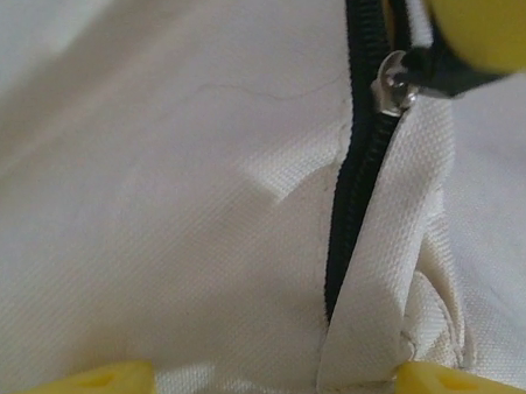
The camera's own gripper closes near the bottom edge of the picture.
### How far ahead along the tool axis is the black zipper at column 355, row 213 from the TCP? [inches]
0.7 in

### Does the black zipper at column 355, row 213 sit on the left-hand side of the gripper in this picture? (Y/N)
N

